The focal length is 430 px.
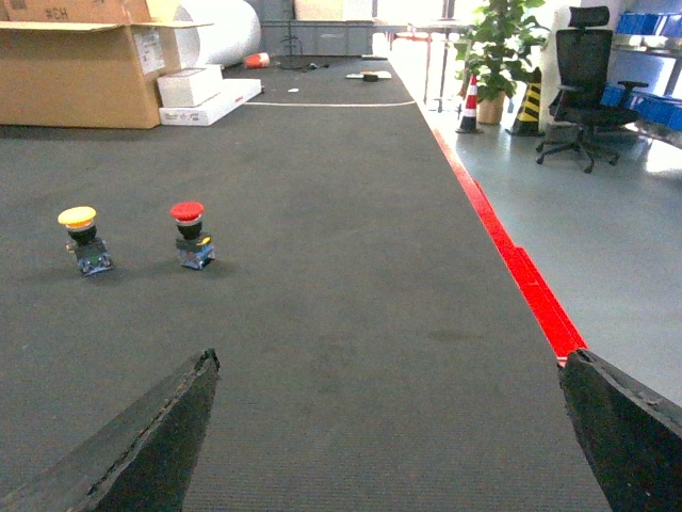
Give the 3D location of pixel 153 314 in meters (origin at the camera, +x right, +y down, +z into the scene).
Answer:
(-0.210, 0.052, 0.463)

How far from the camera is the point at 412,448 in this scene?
32.8 centimetres

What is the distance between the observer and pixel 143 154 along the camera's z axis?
3.171 feet

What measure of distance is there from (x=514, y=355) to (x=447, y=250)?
216mm

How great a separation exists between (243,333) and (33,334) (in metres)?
0.213

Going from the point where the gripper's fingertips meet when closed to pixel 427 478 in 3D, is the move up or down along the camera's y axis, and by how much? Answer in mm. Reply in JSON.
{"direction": "down", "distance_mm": 131}

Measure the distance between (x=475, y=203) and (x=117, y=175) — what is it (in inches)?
27.29

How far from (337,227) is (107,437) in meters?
0.594

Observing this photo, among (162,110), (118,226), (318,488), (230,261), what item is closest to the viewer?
(318,488)

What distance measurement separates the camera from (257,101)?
1.489 m

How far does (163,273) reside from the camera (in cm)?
53.1

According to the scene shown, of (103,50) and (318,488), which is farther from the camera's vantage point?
(103,50)

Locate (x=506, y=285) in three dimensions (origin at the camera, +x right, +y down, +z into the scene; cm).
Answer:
(19.5, 2.4, 52.2)

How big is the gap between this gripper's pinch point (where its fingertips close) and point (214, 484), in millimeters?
264

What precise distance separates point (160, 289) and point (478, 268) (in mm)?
397

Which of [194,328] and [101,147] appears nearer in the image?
[194,328]

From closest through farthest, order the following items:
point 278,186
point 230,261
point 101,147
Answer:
point 230,261 < point 278,186 < point 101,147

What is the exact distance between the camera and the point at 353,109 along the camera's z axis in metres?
1.392

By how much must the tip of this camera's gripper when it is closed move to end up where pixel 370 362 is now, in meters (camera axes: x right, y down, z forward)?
(0.013, 0.068, 0.305)

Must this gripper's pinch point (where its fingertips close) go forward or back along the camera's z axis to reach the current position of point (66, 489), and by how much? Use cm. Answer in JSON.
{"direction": "back", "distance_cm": 4.1}

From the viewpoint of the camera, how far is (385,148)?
3.320ft

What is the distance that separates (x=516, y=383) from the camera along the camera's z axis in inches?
15.12

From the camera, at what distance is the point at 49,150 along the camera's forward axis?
3.233ft

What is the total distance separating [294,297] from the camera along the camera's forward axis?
0.495m

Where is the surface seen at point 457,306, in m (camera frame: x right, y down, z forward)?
(0.125, 0.046, 0.483)

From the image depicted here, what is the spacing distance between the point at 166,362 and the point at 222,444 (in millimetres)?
112

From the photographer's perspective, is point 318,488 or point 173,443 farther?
point 318,488
